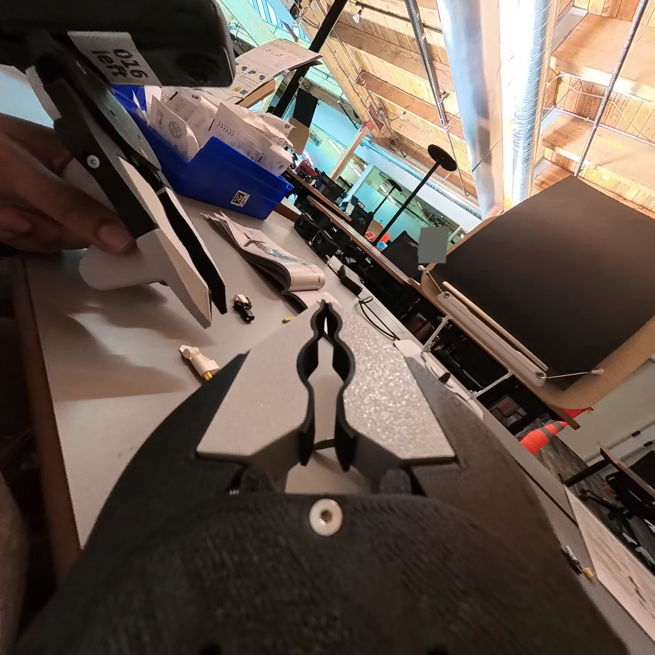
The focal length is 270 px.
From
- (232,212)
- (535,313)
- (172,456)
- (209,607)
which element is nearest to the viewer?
(209,607)

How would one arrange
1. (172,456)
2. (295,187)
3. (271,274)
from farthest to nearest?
(295,187) → (271,274) → (172,456)

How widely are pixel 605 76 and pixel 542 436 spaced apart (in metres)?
3.275

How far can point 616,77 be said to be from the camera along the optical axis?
219.0cm

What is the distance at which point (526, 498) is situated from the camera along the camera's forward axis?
0.057 m

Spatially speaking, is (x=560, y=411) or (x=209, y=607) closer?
(x=209, y=607)

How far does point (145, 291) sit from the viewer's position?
21.9cm

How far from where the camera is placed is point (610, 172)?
3357mm

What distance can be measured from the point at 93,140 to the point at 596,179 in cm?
603.6

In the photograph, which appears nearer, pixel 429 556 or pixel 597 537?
pixel 429 556

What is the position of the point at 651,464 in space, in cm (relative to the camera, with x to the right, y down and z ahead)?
(368.8, 155.4, 312.6)

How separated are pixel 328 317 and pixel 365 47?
6903mm

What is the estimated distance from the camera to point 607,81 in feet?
8.052

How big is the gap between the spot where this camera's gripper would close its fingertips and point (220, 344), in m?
0.120

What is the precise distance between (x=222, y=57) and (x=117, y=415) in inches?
8.23

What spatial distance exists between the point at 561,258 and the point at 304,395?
61.4 cm

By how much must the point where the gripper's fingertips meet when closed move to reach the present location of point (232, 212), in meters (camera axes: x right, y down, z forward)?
(-0.188, -0.214, 0.390)

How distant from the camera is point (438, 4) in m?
2.198

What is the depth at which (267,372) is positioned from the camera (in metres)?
0.087

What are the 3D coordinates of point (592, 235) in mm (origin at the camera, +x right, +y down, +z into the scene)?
(495, -172, 513)

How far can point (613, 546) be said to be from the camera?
1.607ft

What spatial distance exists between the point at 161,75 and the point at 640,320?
657 millimetres

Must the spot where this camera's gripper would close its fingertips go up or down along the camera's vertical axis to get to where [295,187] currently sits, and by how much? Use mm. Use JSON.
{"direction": "up", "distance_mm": 1278}

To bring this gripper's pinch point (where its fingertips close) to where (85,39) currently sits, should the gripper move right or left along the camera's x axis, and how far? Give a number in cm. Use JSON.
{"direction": "left", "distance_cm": 12.7}

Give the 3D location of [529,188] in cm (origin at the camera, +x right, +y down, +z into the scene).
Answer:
(297.6, -205.2, 404.6)

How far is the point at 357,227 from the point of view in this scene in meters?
4.241

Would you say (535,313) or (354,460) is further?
(535,313)
